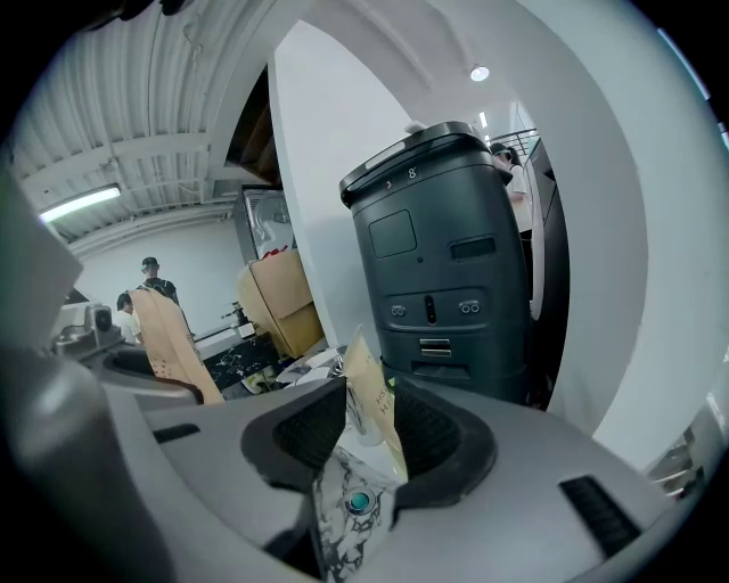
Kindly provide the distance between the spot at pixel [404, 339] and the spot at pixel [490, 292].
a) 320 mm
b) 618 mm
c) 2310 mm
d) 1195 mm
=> a
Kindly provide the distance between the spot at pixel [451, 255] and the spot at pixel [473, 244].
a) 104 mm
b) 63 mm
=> b
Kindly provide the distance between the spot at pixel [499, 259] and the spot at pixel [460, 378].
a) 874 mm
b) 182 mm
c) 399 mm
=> c
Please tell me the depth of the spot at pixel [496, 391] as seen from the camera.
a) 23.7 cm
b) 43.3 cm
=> b
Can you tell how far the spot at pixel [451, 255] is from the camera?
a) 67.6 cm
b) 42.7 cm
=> b
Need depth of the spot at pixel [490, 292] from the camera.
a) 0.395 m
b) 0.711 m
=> a
